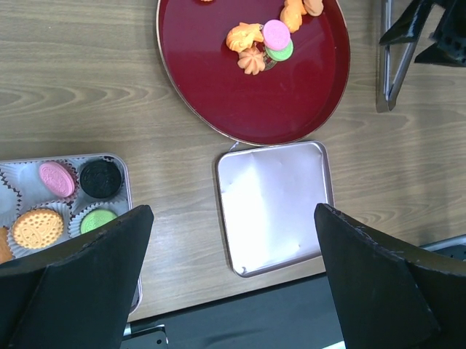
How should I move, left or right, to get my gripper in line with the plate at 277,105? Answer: right
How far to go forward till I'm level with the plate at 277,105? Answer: 280mm
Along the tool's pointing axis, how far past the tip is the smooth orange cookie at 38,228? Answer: 71mm
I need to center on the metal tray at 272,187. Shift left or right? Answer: right
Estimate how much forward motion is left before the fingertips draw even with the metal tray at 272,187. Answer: 183mm
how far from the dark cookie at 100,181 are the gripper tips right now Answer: 249mm
